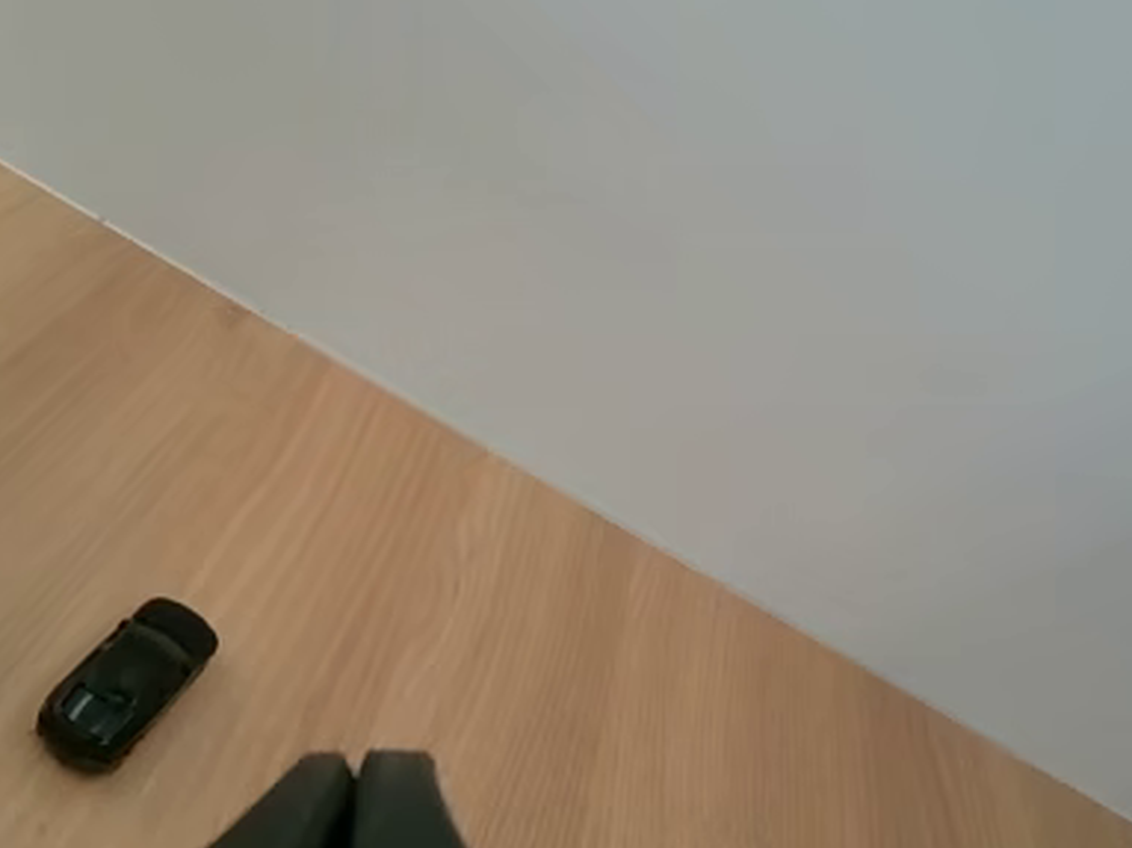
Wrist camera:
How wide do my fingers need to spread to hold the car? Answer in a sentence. The car is approximately 27 millimeters in width.
